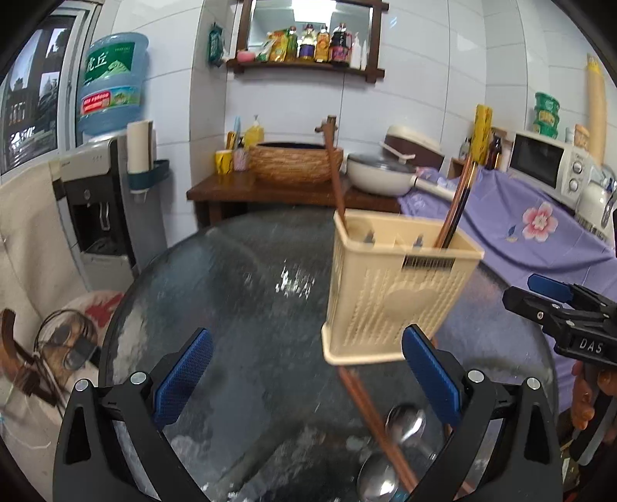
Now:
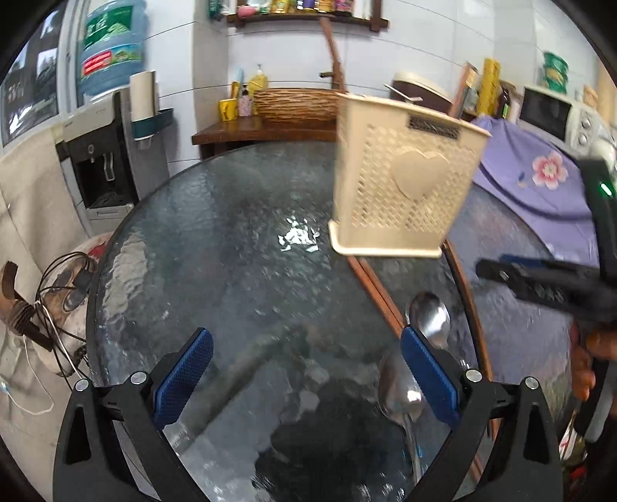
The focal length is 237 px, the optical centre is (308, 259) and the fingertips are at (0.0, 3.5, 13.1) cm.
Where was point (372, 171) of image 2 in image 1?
[365, 303]
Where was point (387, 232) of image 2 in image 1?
[375, 344]
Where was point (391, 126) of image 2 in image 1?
[386, 268]
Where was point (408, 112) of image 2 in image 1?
[403, 256]
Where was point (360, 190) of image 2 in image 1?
[353, 317]
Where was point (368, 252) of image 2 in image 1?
[357, 361]
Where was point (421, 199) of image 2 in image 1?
[410, 317]
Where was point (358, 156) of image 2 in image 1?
[354, 292]
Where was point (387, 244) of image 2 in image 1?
[375, 352]
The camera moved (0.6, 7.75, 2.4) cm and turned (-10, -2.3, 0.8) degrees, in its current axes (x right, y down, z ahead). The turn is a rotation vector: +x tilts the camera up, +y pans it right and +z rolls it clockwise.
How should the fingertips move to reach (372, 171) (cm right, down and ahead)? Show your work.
Match in image 1: (365, 303)
Lens distortion: too large to triangulate
Depth by eye ≈ 18.4 cm
Right of the camera ≈ 5.4 cm
Down from the camera ≈ -7.4 cm
Offset = (right, down, depth) - fingertips = (5.4, -7.4, 18.4) - (0.0, 3.5, 13.1) = (5.4, -10.9, 5.3) cm
Is that point where the fingertips would close? no
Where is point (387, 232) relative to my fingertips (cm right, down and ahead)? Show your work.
Match in image 1: (375, 344)
Lens distortion: too large to triangulate
Depth by eye ≈ 23.1 cm
Right of the camera ≈ 8.0 cm
Down from the camera ≈ -2.8 cm
Offset = (right, down, depth) - fingertips = (8.0, -2.8, 23.1) - (0.0, 3.5, 13.1) = (8.0, -6.3, 10.0) cm
Is that point where the fingertips would close? no
